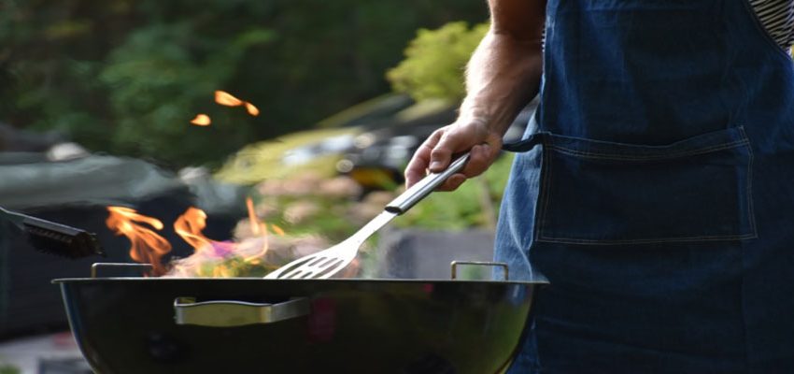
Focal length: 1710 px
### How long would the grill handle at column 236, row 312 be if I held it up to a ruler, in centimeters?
15 cm

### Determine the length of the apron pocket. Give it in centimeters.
27 cm

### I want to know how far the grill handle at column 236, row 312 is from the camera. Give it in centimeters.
190 cm

